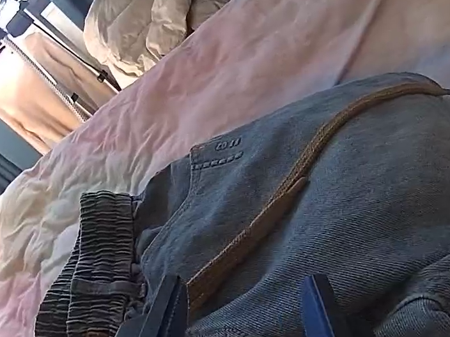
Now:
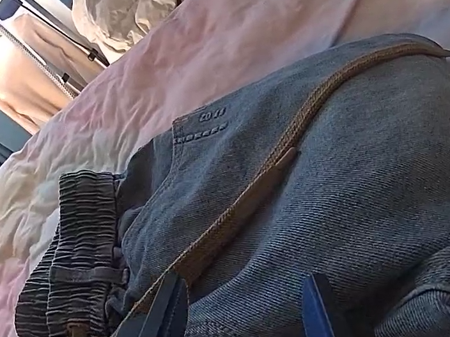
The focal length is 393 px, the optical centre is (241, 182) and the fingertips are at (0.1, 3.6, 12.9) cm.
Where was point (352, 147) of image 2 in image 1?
[355, 178]
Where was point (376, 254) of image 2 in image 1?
[374, 269]
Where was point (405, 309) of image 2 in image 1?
[398, 315]
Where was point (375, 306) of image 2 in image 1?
[373, 313]
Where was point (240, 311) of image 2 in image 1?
[255, 318]
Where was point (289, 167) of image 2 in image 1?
[299, 194]
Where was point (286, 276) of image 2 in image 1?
[297, 288]
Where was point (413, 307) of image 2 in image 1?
[404, 313]
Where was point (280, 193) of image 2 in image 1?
[291, 217]
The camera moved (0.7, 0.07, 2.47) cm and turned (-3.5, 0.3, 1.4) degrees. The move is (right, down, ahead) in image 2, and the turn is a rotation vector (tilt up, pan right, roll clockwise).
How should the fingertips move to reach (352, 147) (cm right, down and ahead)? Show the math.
In image 1: (355, 178)
Lens distortion: small
Without the rotation = (355, 178) rotated by (3.5, -0.3, -1.4) degrees = (353, 151)
Disparity in y = 151 - 147 = 4 px, too small to triangulate
Depth ≈ 16.2 cm
Right of the camera = (x - centre x) × depth / focal length = (352 - 241) × 16.2 / 393 = 4.6 cm
Down from the camera = (y - centre y) × depth / focal length = (147 - 182) × 16.2 / 393 = -1.4 cm
From the fingertips = (right, down, depth) - fingertips = (4.6, -1.4, 16.2) - (0.1, 3.6, 12.9) = (4.5, -5.0, 3.3) cm
Would closing now pinch that exact spot? no
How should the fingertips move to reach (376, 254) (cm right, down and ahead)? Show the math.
In image 1: (374, 269)
Lens distortion: too large to triangulate
Depth ≈ 12.8 cm
Right of the camera ≈ 4.6 cm
Down from the camera ≈ 2.5 cm
From the fingertips = (right, down, depth) - fingertips = (4.6, 2.5, 12.8) - (0.1, 3.6, 12.9) = (4.5, -1.1, -0.1) cm
Would closing now pinch that exact spot? maybe
